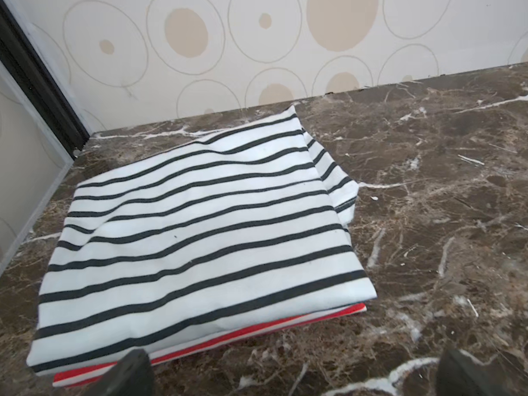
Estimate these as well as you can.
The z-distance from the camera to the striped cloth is 0.189m.
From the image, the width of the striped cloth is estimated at 0.217m.
